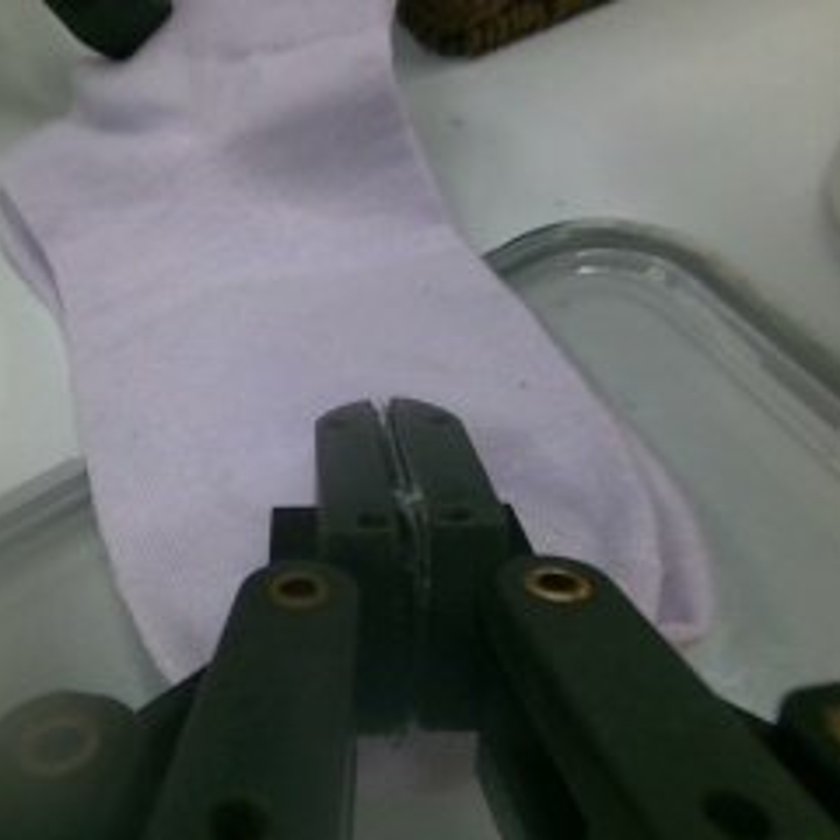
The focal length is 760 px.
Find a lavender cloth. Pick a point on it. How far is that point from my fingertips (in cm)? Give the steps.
Where the fingertips would meet: pixel (373, 463), depth ~ 11.2 cm
Lavender cloth: pixel (250, 267), depth ~ 15.8 cm
Forward = object depth - fingertip depth = 15.8 - 11.2 = 4.6 cm
Right of the fingertips ~ -2.2 cm
Down from the fingertips ~ -3.8 cm
Straight-line distance = sqrt(forward**2 + right**2 + down**2) = sqrt(4.6**2 + (-2.2)**2 + (-3.8)**2) = 6.4 cm
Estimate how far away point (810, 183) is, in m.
0.162
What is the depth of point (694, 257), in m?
0.154
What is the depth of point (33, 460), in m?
0.151
